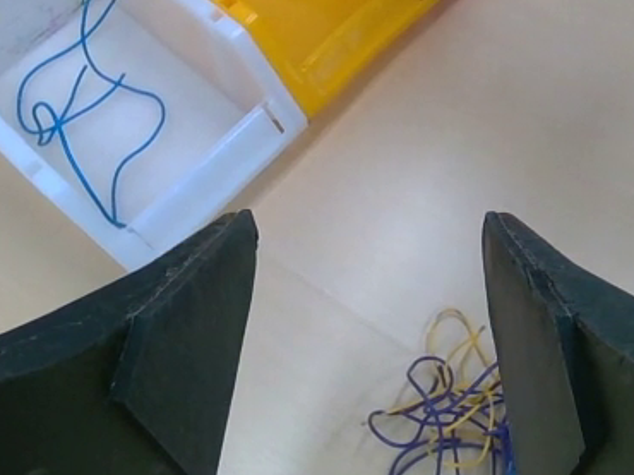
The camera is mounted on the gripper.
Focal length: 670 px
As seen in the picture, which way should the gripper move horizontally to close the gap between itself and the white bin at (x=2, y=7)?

left

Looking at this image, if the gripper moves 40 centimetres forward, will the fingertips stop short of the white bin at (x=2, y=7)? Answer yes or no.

no

